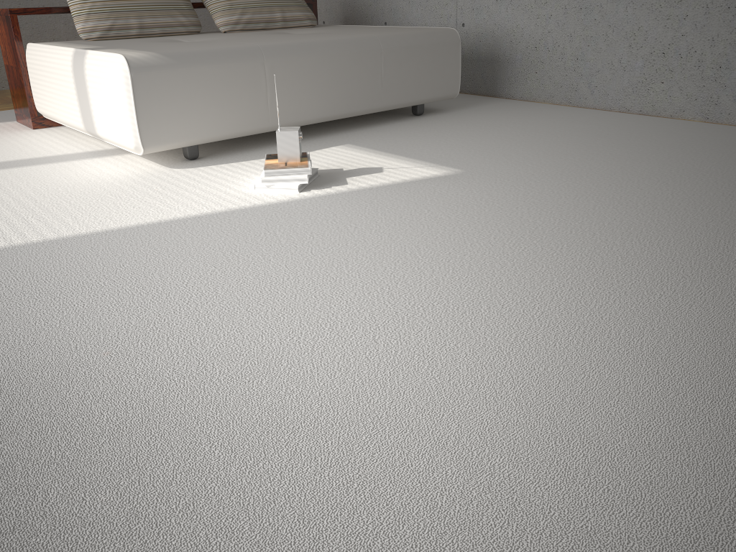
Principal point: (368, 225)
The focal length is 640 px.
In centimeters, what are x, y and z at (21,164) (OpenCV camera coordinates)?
(-169, -30, 311)

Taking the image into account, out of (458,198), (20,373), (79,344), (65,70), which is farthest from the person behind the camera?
(65,70)

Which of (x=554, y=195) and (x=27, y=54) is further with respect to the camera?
(x=27, y=54)

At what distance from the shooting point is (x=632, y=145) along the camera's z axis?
10.2 feet

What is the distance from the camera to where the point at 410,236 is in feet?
6.66

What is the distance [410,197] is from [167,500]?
1.60 metres

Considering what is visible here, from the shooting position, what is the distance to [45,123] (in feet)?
13.1

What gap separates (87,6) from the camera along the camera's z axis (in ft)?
12.3

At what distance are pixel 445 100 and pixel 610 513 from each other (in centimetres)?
386

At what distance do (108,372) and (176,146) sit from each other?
1770 millimetres

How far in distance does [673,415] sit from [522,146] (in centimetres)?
214

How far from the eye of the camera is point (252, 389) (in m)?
1.26

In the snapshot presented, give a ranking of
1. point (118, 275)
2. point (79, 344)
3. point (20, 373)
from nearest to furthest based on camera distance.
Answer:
1. point (20, 373)
2. point (79, 344)
3. point (118, 275)

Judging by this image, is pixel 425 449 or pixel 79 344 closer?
pixel 425 449

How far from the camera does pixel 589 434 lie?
1.10m

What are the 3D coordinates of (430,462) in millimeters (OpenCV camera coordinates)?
(104, 391, 1048)

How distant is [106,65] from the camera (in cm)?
283

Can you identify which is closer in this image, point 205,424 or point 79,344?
point 205,424

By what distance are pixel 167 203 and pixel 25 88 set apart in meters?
2.10

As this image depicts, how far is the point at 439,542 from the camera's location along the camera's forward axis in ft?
2.94

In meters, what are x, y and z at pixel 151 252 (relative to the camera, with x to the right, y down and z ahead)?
(-0.67, 0.08, 1.96)

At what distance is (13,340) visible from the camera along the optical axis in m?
1.47

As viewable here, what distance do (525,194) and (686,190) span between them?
60cm
